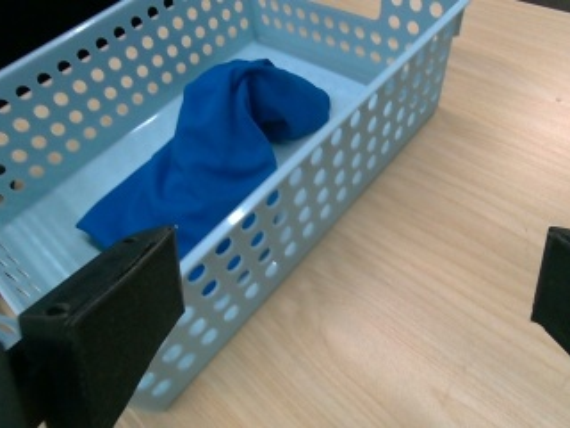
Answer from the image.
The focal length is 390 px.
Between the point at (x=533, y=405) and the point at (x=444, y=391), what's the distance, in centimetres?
Approximately 3.9 cm
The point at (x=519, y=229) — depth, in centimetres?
Approximately 21.2 cm
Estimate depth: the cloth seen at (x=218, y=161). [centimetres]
Approximately 23.1 cm
